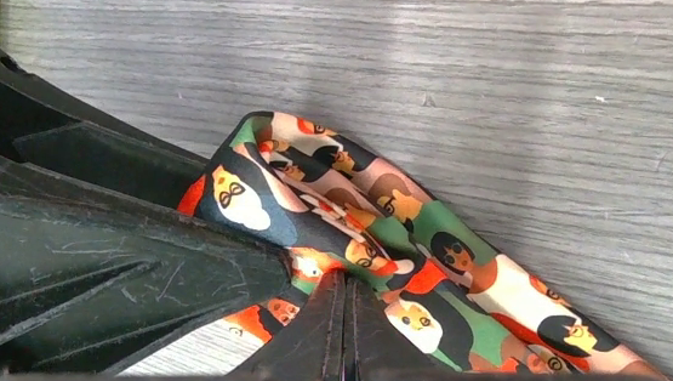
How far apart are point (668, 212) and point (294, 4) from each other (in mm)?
124

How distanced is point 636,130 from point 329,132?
0.08 meters

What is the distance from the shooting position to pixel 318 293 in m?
0.13

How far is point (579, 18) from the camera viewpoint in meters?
0.13

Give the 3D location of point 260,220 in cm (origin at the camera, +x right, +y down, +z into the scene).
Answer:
(-1.9, 0.8, 13.1)

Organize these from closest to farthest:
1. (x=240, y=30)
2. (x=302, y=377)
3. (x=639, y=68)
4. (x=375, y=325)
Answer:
(x=302, y=377) → (x=375, y=325) → (x=639, y=68) → (x=240, y=30)

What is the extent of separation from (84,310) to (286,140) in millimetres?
68

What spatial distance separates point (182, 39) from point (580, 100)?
0.443ft

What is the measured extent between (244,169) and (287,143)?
0.98 inches

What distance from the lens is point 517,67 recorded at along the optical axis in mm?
142

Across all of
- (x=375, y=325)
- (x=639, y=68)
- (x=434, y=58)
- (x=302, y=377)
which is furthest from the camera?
(x=434, y=58)

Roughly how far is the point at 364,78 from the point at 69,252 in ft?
0.31

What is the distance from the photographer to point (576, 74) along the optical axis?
136 mm

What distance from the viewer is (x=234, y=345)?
0.20 m

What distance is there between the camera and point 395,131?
0.525 feet

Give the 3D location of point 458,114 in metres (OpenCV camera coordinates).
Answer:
(0.035, -0.021, 0.151)

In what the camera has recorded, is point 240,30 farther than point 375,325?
Yes

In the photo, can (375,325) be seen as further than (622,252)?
No

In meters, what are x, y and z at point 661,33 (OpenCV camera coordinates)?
(0.078, -0.038, 0.126)

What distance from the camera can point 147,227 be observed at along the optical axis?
0.397ft

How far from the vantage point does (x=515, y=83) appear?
143 mm

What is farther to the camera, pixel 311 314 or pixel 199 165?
pixel 199 165

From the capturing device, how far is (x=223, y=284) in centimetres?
13.5
